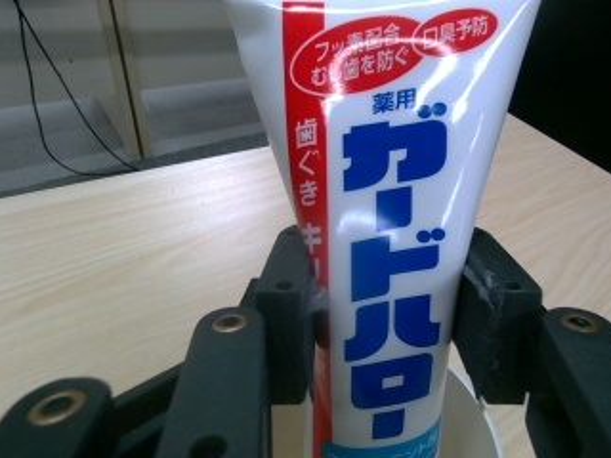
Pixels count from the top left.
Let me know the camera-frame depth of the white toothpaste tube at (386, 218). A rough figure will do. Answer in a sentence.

Along the camera's viewing axis, the white toothpaste tube at (386, 218) is 8 cm out.

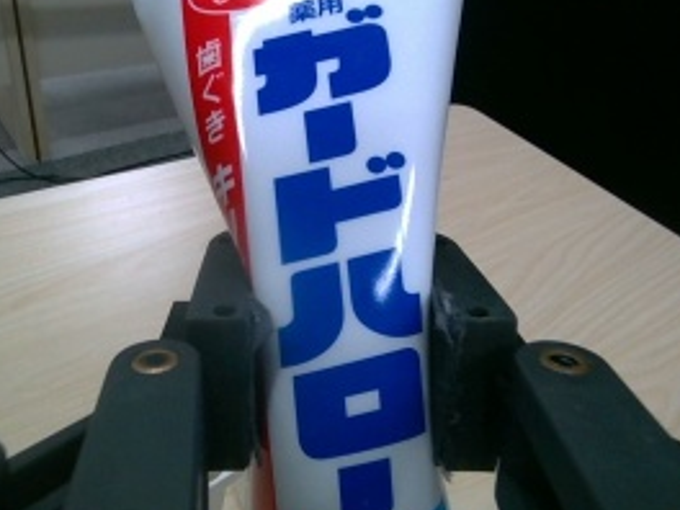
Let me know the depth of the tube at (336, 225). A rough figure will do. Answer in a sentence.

Along the camera's viewing axis, the tube at (336, 225) is 8 cm out.

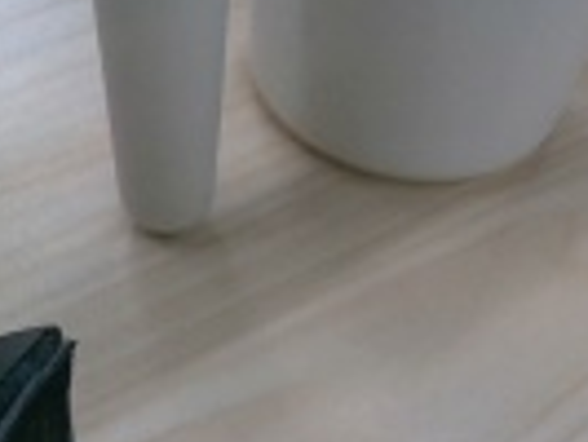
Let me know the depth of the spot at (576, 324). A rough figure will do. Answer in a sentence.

Along the camera's viewing axis, the spot at (576, 324) is 18 cm out.

